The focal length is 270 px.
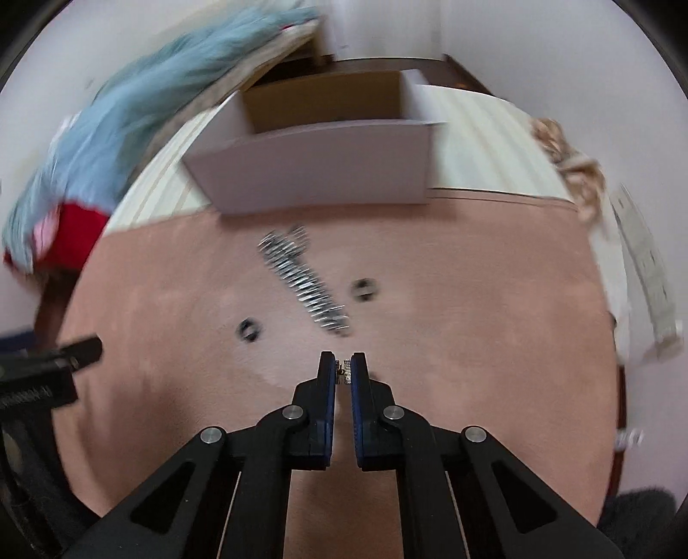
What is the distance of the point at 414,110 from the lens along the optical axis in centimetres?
17.7

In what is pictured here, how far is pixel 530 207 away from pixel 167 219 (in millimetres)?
345

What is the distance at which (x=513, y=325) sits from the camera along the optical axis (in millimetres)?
137

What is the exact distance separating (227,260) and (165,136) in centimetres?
47.1

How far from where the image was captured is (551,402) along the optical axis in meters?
0.112

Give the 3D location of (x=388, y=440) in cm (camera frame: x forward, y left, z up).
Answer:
(7.0, -1.4, -4.4)

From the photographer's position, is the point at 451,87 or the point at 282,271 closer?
the point at 282,271

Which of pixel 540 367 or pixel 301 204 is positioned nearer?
pixel 540 367

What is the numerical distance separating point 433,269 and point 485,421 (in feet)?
0.321

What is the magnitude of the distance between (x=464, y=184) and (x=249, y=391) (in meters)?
0.221

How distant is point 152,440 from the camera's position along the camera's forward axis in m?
0.131

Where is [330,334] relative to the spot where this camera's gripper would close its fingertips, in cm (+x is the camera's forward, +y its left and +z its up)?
(2.3, 0.8, 1.2)

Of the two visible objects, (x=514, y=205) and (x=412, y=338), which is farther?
(x=514, y=205)

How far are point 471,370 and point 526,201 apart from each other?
156mm

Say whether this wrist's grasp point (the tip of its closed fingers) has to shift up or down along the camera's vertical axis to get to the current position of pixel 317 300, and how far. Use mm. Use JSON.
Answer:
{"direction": "up", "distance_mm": 31}

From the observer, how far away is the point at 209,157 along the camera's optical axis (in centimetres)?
14.9

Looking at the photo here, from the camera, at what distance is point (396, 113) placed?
8.55 inches

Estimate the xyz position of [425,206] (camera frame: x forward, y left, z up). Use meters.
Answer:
(0.185, -0.062, 0.064)

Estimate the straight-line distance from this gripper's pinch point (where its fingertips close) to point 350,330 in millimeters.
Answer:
27

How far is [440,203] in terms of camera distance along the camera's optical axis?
0.185 m

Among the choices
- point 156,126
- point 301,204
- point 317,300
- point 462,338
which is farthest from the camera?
point 156,126

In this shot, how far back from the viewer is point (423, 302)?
0.501 feet

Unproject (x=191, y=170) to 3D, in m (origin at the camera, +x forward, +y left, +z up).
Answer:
(0.158, 0.112, 0.090)

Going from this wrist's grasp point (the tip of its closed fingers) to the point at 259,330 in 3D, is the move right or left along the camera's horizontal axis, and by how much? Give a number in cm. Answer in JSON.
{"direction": "left", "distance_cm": 5.3}

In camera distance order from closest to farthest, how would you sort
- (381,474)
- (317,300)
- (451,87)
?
(381,474) → (317,300) → (451,87)

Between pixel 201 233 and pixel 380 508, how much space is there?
0.797 feet

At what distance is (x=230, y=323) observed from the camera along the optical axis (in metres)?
0.164
